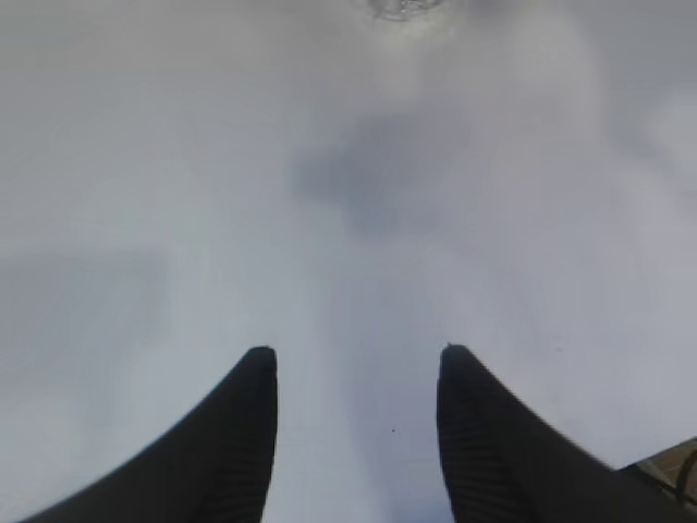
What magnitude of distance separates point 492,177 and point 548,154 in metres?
0.04

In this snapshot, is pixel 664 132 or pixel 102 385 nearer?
pixel 102 385

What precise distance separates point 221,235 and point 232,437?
219 millimetres

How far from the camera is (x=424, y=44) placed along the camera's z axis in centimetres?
31.7

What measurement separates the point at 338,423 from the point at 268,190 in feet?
0.43

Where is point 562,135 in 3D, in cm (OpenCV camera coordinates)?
(12.6, -6.4, 31.9)

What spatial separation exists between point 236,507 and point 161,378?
0.21 meters

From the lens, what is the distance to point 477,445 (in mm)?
90

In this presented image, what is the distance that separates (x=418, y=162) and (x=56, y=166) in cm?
19.7

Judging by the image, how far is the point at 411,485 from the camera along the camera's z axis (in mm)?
288

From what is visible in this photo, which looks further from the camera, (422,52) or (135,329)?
(422,52)

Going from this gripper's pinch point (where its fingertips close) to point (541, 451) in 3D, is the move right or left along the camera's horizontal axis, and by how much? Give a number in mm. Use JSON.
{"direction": "right", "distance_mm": 25}

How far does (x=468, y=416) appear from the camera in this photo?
0.09 metres

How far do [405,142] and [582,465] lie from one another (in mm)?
251

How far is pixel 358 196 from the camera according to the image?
30.3 centimetres

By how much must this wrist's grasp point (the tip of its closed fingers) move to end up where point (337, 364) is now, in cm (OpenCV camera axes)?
(-0.9, 3.4, 17.0)

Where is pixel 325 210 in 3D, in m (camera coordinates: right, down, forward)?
(-0.013, -0.018, 0.300)

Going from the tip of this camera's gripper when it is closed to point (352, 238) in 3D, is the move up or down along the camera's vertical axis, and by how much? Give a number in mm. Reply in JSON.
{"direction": "up", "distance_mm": 35}

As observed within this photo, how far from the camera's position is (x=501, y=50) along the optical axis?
0.32 metres

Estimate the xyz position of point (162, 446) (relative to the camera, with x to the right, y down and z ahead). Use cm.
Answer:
(-2.8, 3.0, 8.0)

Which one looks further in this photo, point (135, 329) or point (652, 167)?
point (652, 167)

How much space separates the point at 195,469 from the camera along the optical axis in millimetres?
73

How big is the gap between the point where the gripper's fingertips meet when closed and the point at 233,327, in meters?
0.18

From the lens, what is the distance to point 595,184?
0.32 metres

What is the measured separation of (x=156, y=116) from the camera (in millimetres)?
296
